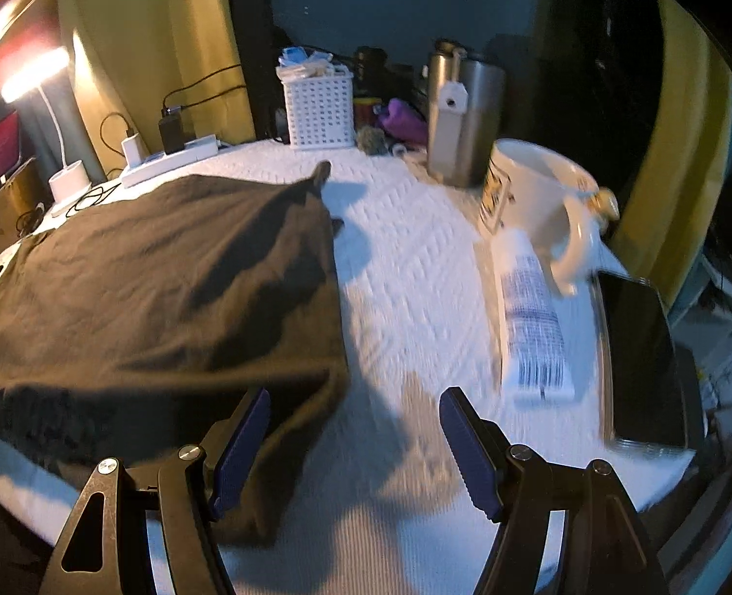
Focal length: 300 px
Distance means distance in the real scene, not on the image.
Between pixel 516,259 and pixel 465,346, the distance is 69 mm.
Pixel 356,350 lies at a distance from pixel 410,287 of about 62 mm.
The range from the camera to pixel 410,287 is 203 mm.
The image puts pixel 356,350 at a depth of 168 mm.
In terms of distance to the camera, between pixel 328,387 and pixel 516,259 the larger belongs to pixel 516,259.
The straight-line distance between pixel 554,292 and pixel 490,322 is 62 mm.
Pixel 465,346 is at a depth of 169 mm.
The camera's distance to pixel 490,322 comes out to 181 mm.
